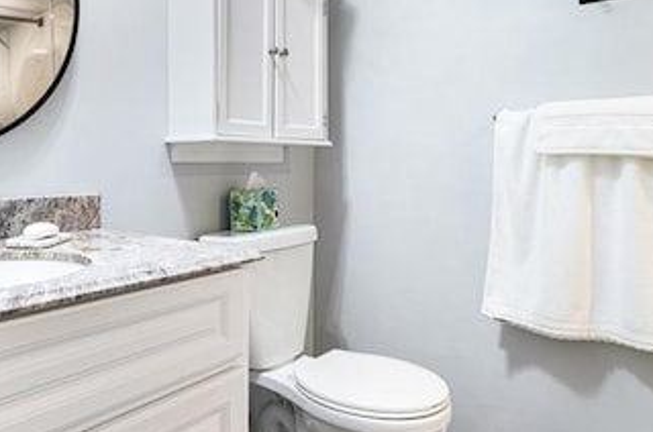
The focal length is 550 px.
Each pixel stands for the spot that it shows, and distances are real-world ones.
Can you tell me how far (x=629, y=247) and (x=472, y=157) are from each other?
0.52 metres

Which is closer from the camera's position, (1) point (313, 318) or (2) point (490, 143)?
(2) point (490, 143)

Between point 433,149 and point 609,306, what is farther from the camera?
point 433,149

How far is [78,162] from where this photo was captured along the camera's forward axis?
134 cm

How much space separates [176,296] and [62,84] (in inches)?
28.3

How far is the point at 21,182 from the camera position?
1.21m

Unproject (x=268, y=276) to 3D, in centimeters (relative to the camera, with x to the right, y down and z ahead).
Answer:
(-19, 18, 165)

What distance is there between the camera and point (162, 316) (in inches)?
35.5

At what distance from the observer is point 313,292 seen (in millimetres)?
2271

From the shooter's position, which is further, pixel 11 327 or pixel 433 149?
pixel 433 149

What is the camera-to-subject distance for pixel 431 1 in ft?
6.41

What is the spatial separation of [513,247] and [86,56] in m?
1.37

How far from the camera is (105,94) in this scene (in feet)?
4.55

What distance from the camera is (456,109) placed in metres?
1.94

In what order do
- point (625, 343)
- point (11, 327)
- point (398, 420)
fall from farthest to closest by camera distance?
point (625, 343) > point (398, 420) > point (11, 327)

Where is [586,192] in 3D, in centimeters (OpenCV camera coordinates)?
(72, -7, 169)

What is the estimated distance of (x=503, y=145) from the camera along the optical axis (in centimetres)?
179

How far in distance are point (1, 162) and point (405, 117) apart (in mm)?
1362

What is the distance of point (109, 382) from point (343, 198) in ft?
4.77

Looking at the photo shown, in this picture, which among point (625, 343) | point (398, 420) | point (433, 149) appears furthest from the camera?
point (433, 149)

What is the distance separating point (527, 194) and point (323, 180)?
77 centimetres

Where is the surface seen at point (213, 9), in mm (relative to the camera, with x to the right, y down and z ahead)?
(-318, -574, 1451)

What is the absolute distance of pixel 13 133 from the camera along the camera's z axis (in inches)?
46.7
